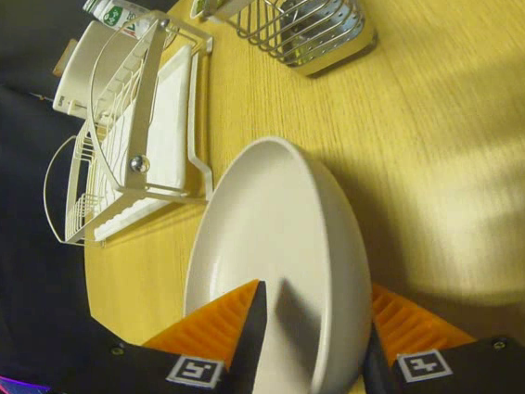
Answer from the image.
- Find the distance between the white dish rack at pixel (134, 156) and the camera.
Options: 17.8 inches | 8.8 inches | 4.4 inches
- 8.8 inches
